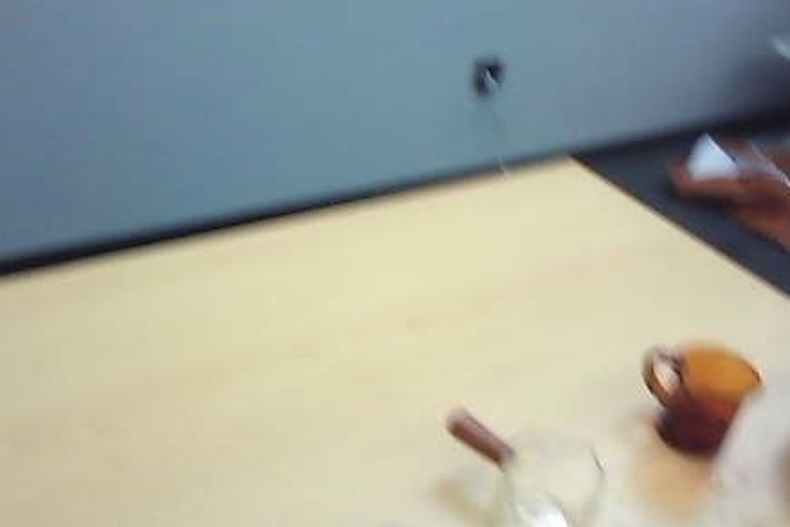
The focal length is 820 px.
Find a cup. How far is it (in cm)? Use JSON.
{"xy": [698, 383], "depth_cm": 58.0}
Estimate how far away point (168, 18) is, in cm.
166.8
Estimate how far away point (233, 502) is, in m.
0.511
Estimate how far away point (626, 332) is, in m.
0.696
